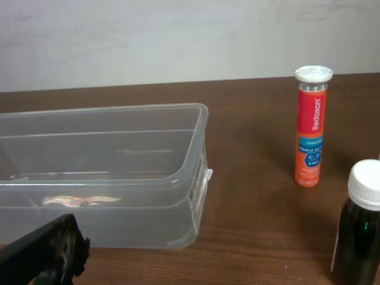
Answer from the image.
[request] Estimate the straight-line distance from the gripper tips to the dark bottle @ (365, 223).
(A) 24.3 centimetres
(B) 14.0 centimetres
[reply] B
